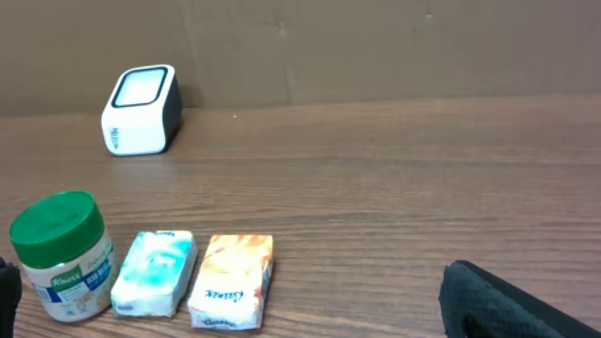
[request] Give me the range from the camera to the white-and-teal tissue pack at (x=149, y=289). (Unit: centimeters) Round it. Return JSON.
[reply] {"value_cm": 32}
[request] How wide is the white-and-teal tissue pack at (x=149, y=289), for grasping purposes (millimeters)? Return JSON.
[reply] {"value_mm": 55}
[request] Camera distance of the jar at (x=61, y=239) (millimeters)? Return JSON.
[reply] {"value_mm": 306}
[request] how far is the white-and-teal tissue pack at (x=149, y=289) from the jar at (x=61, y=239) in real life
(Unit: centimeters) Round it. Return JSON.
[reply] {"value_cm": 8}
